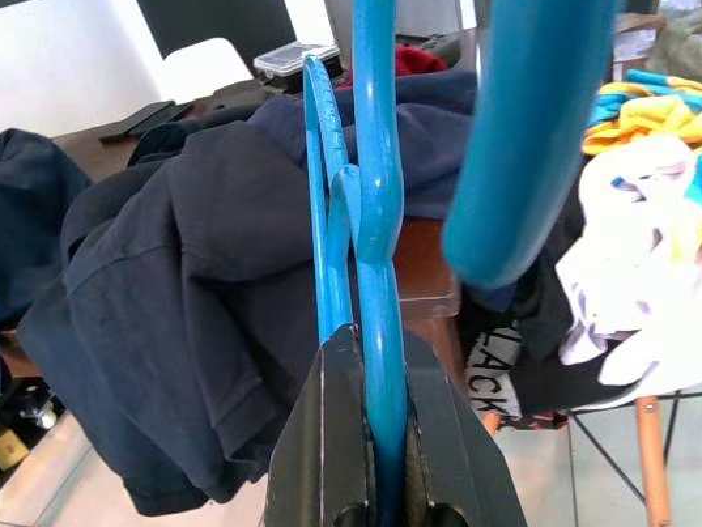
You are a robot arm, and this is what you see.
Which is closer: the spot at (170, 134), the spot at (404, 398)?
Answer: The spot at (404, 398).
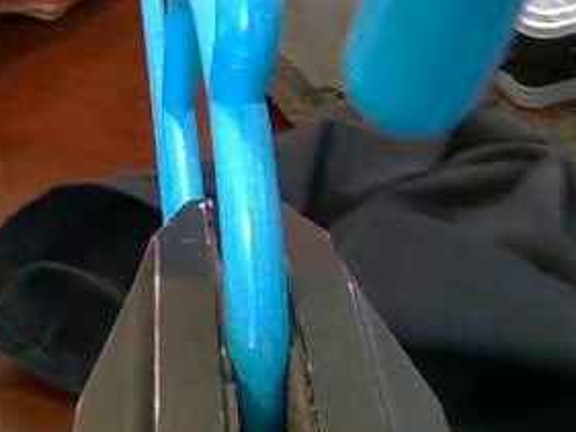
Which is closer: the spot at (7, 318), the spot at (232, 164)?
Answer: The spot at (232, 164).
